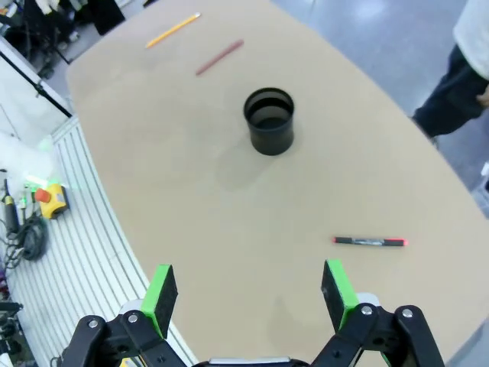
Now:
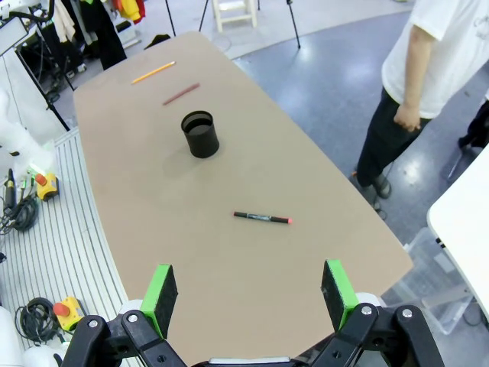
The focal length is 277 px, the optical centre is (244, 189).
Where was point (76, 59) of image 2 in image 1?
[66, 28]
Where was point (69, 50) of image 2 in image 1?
[56, 20]
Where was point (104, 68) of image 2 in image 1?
[100, 33]
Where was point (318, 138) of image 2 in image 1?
hidden
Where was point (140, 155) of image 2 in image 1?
[178, 155]
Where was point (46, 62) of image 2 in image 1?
[33, 38]
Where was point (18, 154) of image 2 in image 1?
[7, 170]
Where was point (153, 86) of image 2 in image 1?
[175, 48]
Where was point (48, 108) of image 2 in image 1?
[38, 94]
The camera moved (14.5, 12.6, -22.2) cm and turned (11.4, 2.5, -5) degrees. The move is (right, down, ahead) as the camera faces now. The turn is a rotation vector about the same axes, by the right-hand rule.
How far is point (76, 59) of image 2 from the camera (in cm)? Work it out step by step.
Same point in image 1: (66, 28)
Lens distortion: too large to triangulate
Depth by eye ≈ 250.1 cm
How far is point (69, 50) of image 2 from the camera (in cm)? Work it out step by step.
Same point in image 1: (56, 20)
Lens distortion: too large to triangulate
Depth by eye ≈ 237.6 cm
